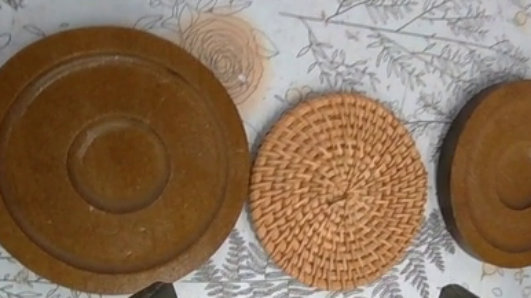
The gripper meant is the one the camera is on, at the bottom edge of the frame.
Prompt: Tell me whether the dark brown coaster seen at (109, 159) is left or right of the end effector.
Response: left

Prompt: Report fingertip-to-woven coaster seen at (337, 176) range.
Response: 12.4 centimeters

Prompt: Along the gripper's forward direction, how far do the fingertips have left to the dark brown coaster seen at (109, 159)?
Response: 8.1 centimeters

